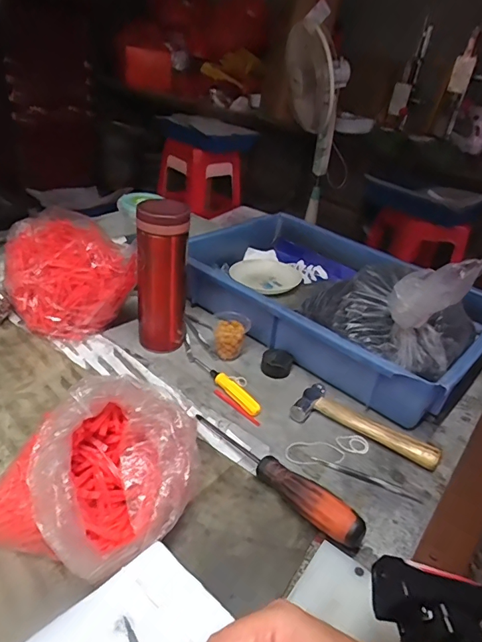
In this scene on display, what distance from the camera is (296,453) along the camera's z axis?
0.467m

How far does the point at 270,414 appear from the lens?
1.688 ft

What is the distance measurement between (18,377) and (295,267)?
20.10 inches

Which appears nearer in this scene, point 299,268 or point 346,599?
point 346,599

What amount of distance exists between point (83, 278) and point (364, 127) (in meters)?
2.258

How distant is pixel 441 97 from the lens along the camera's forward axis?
7.702 feet

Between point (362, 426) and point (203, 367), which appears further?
point (203, 367)

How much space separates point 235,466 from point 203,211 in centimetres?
221.7

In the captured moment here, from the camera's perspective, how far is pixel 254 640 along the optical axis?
0.731 feet

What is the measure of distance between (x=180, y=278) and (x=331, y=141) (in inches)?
79.34

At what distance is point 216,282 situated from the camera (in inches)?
24.42

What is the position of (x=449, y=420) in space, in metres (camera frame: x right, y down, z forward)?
(0.246, 0.117, 0.531)

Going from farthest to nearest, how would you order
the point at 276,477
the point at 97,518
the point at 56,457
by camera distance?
the point at 276,477, the point at 97,518, the point at 56,457

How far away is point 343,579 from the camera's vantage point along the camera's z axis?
354 millimetres

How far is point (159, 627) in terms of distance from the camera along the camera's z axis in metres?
0.283

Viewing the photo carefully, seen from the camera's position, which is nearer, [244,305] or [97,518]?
[97,518]

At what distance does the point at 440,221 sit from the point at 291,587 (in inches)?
72.72

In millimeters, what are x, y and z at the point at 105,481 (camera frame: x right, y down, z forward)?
(-115, 136, 381)

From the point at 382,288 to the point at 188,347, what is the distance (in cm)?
25.9

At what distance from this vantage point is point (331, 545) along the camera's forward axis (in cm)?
37.7

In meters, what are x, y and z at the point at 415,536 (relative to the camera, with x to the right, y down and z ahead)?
(0.155, 0.192, 0.400)

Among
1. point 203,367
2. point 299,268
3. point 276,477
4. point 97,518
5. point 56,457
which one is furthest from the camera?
point 299,268

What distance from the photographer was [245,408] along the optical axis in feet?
1.666
